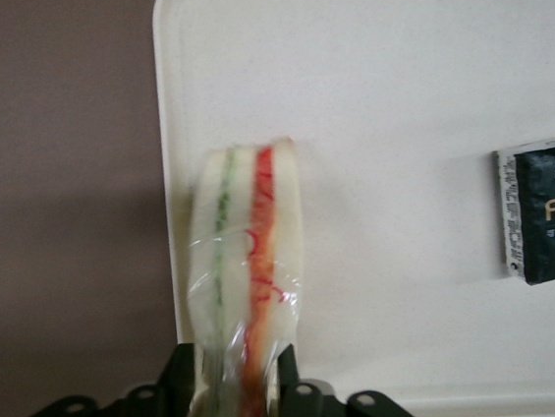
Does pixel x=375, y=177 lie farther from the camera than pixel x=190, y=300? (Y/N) Y
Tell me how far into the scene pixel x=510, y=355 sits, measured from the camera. 0.235 metres
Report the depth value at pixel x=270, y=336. 0.140 metres
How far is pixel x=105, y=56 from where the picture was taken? 0.205 metres
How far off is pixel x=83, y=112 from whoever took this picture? 0.210 metres
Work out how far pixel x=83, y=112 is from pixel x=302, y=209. 0.132 metres
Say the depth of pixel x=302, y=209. 0.218 metres
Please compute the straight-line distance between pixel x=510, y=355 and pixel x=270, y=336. 0.182 metres
